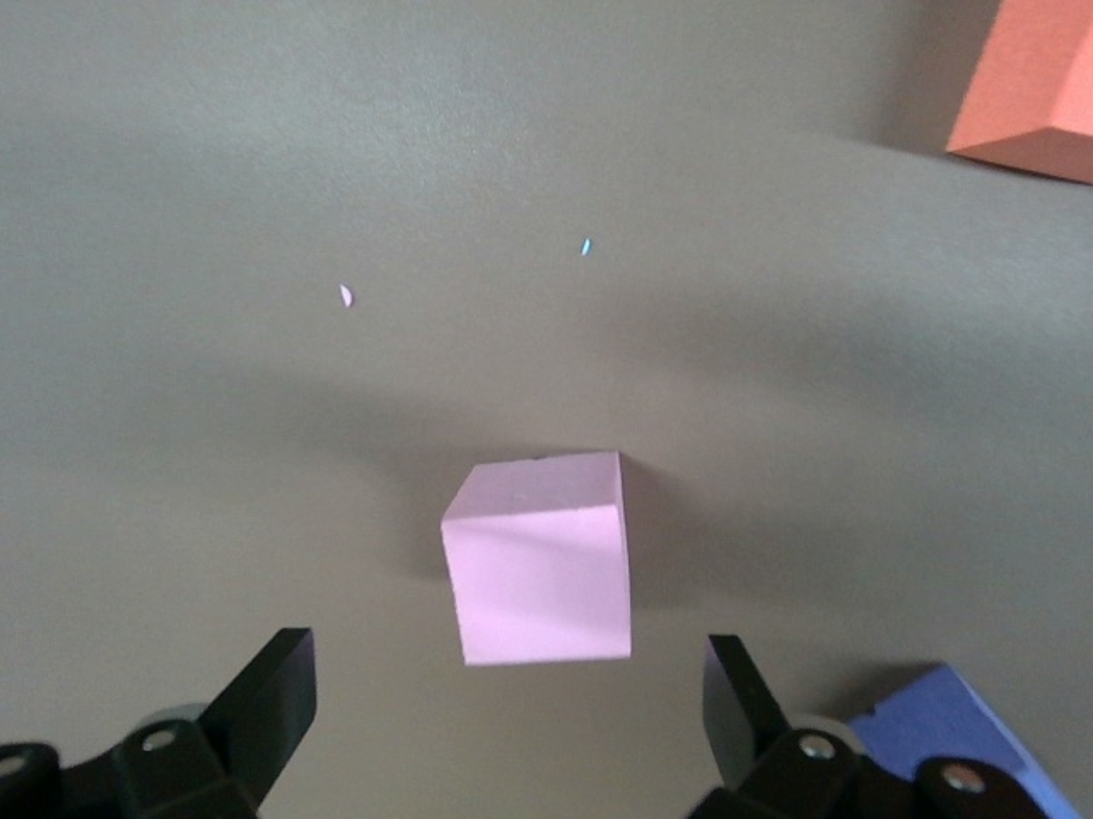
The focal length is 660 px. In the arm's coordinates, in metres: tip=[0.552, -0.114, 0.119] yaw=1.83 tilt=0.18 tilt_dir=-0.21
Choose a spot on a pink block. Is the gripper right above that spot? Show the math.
Pink block: pixel (533, 529)
Spot straight below the gripper: (538, 546)
Gap right in the picture ≈ -0.001 m
Gap up in the picture ≈ 0.007 m
Picture right, in the arm's axes = (cos(yaw), sin(yaw)) = (cos(1.83), sin(1.83)) = (-0.256, 0.967)
Picture up, in the arm's axes = (-sin(yaw), cos(yaw)) = (-0.967, -0.256)
Move = gap right · picture right + gap up · picture up = -0.001 · (-0.256, 0.967) + 0.007 · (-0.967, -0.256) = (-0.007, -0.003) m
New position = tip + move = (0.552, -0.114) + (-0.007, -0.003) = (0.545, -0.117) m
Length of the move = √((-0.007)² + (-0.003)²) = 0.008 m
Lined up (within 0.02 m)? 0.008 < 0.02, so yes
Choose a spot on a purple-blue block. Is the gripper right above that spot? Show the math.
Purple-blue block: pixel (935, 717)
Spot straight below the gripper: (538, 546)
Gap right in the picture ≈ 0.165 m
Gap up in the picture ≈ -0.095 m
Picture right, in the arm's axes = (cos(yaw), sin(yaw)) = (cos(1.83), sin(1.83)) = (-0.256, 0.967)
Picture up, in the arm's axes = (-sin(yaw), cos(yaw)) = (-0.967, -0.256)
Move = gap right · picture right + gap up · picture up = 0.165 · (-0.256, 0.967) + (-0.095) · (-0.967, -0.256) = (0.050, 0.184) m
New position = tip + move = (0.552, -0.114) + (0.050, 0.184) = (0.602, 0.070) m
Length of the move = √(0.050² + 0.184²) = 0.191 m
Lined up (within 0.02 m)? 0.191 ≥ 0.02, so no
